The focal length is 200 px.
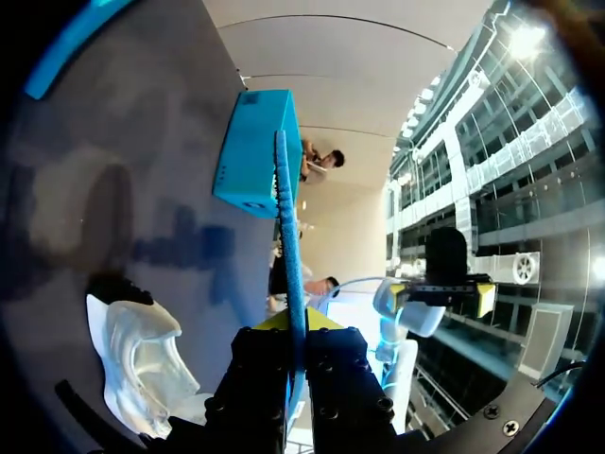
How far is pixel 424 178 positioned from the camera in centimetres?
553.6

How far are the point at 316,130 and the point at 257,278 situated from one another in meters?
2.065

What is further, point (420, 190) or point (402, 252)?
point (402, 252)

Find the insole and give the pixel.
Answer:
(288, 227)

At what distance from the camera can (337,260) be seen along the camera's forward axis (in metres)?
2.384

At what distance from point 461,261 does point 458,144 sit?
5775 mm

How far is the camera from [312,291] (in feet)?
6.259

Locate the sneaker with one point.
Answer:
(142, 355)

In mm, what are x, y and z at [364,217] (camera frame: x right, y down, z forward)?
(844, -194, 2557)

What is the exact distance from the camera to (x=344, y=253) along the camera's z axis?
2407 mm

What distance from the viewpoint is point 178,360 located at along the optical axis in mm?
180

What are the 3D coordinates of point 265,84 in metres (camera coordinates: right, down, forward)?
(-0.367, -1.518, 1.634)

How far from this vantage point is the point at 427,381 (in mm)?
3779

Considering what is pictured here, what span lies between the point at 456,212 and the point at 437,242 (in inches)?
205.02

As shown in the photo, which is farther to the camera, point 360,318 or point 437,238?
point 360,318

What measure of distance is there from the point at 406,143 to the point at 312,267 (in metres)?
6.111

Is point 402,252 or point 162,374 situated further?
point 402,252

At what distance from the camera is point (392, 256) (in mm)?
6382

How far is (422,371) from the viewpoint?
4.140m
